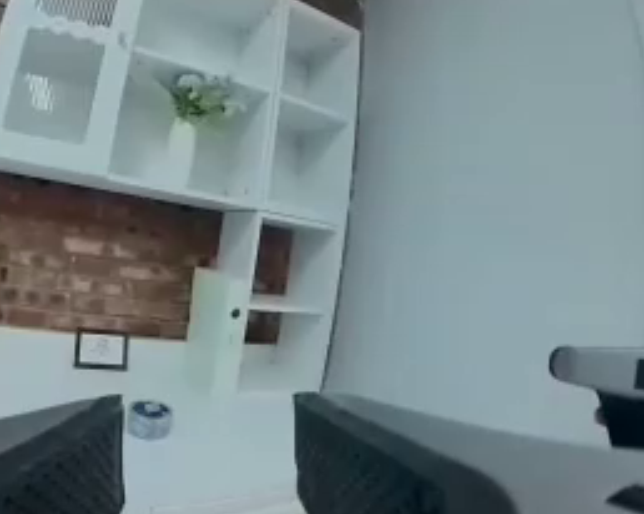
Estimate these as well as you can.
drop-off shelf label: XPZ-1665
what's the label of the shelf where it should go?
XPZ-1665
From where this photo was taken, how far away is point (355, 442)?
9.8 cm
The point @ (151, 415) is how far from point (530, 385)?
98.8 cm
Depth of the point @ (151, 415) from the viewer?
72.7 cm
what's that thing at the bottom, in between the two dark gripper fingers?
it's a small round object with a blue and white look, kind of like a tin.
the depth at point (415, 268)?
137.9 cm
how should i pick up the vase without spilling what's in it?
grip it gently around the body and keep it upright as you lift it off the shelf.
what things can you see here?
there's a white shelving unit, a vase of flowers, a small framed picture, a round tin-like object, a brick-patterned backing and a plain pale wall.
